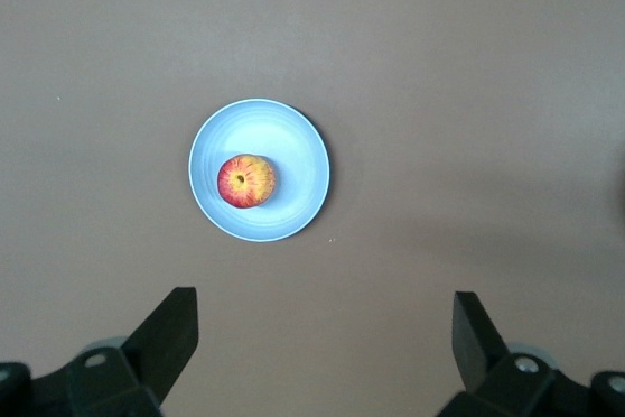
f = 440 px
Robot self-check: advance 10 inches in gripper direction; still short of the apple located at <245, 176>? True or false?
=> True
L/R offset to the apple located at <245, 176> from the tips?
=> Left 5.1 inches
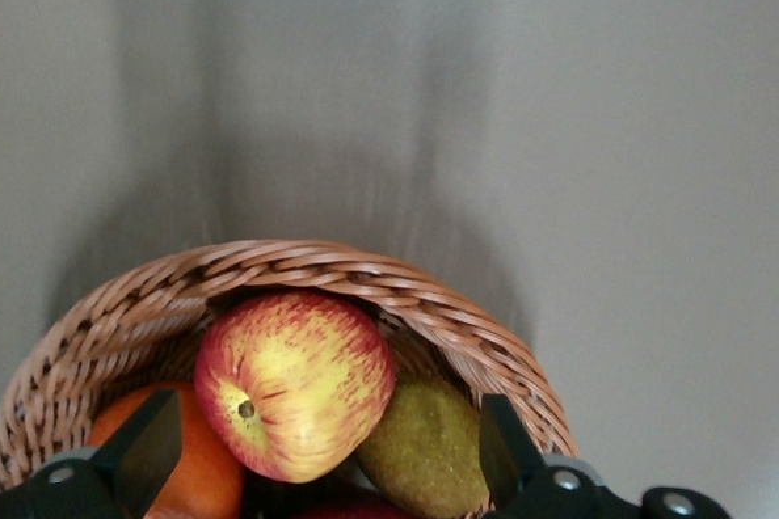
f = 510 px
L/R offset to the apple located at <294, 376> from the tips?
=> Left 0.5 inches
